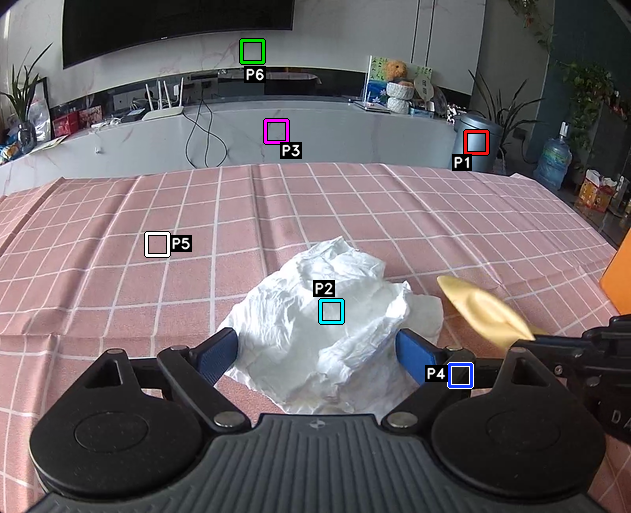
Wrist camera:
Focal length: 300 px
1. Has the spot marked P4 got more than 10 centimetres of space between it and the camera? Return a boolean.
False
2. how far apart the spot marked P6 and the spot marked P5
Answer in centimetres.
135.2 centimetres
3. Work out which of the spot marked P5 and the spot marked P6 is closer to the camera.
The spot marked P5
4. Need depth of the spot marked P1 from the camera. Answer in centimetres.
120.0 centimetres
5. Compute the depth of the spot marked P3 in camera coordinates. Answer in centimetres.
119.2 centimetres
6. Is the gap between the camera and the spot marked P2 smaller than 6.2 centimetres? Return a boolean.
False
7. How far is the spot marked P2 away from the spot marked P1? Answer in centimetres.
143.7 centimetres
